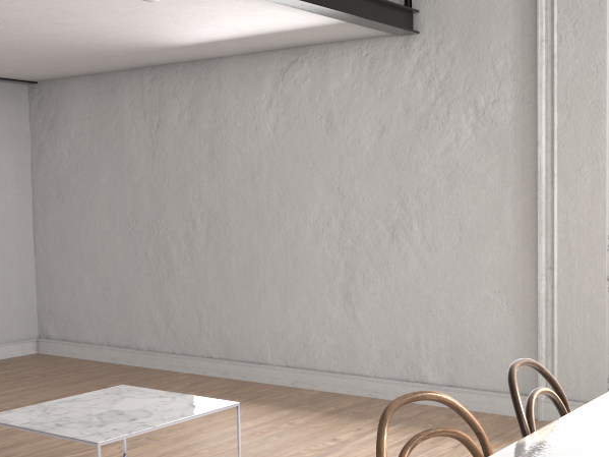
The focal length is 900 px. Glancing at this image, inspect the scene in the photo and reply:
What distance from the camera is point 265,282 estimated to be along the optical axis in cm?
681

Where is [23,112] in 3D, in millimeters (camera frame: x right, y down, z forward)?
(-2521, -1042, 8462)

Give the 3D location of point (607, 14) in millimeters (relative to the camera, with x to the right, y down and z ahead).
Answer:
(1749, -1236, 5121)

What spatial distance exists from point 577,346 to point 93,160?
4565 millimetres

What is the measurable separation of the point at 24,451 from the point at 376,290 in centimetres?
244

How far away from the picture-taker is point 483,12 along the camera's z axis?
561 centimetres

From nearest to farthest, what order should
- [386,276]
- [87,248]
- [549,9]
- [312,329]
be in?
[549,9] → [386,276] → [312,329] → [87,248]

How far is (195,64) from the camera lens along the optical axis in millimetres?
7172

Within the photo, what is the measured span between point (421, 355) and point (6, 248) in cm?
421

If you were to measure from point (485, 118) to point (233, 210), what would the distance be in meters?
2.23

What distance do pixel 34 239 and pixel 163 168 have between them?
1.82 meters

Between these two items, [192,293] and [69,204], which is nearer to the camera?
[192,293]

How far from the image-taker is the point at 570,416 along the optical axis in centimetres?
238

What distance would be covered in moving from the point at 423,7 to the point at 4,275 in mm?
4596

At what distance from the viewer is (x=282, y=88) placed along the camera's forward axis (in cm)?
664

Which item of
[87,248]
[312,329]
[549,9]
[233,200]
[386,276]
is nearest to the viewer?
[549,9]

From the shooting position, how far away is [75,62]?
7.24m

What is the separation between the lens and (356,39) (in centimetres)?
618

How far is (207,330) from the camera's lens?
720 cm

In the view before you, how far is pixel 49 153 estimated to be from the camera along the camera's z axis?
27.4ft

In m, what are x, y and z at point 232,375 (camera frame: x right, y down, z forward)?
(-0.55, 1.13, 7.02)

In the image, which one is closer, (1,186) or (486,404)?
(486,404)

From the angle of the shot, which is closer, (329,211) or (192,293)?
(329,211)
